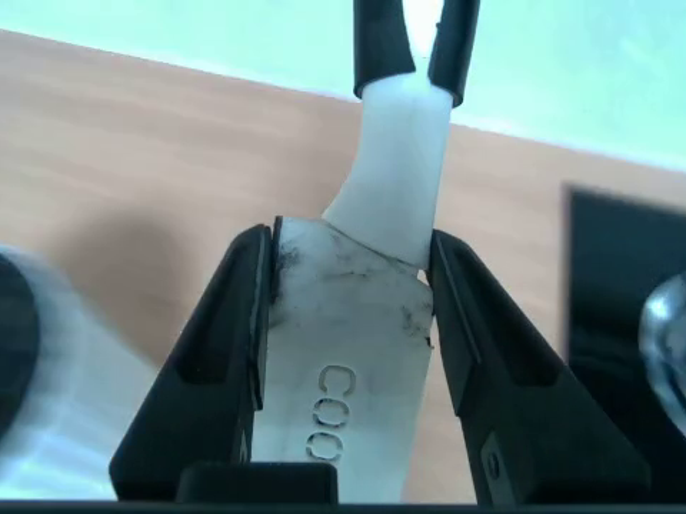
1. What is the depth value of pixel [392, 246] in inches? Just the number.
5
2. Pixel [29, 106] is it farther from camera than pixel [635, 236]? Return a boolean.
true
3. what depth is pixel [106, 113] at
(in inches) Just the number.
23
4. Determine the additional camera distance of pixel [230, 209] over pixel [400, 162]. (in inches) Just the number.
14
